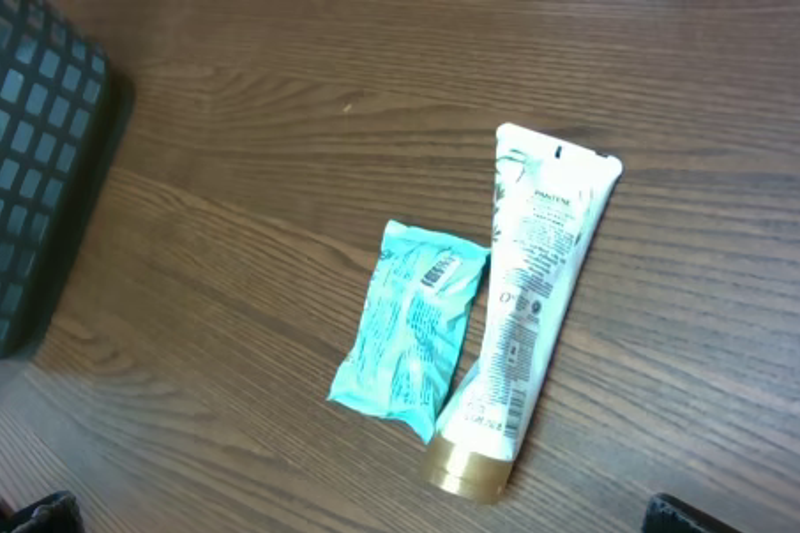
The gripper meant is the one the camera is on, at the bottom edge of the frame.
Input: How far left or right should I steer the arm to line up with the teal packet?
a) 3.0 cm right b) 3.0 cm left
Output: a
Input: Is the teal packet still farther away than 60 cm along the line the tool tip is pointing?
a) No b) Yes
Output: a
Input: The white tube: nearer than 10 cm to the end effector's fingertips?
a) Yes b) No
Output: b
